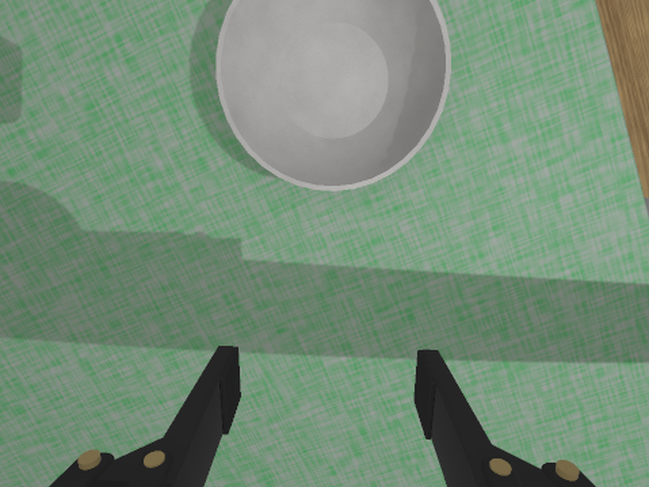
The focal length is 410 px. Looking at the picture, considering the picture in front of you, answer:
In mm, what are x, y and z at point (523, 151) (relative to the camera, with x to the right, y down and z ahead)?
(135, -62, 282)

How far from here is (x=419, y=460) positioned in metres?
0.34

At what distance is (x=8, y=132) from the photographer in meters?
0.29

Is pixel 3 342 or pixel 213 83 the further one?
pixel 3 342

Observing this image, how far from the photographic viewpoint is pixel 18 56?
282 mm

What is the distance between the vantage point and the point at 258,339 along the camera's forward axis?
323 millimetres

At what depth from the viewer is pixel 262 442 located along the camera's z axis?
0.34m

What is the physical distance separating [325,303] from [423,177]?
0.382 ft

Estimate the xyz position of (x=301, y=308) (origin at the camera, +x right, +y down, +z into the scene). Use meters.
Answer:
(-0.017, 0.050, 0.316)

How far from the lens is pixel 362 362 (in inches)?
12.76

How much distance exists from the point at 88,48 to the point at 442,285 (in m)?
0.30

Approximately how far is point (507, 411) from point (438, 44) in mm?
275

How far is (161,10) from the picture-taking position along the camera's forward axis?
272 millimetres

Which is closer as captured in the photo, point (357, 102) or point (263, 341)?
point (357, 102)

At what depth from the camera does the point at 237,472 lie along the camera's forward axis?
1.160 ft

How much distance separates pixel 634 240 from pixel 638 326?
2.61 inches

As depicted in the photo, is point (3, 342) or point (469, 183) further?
point (3, 342)
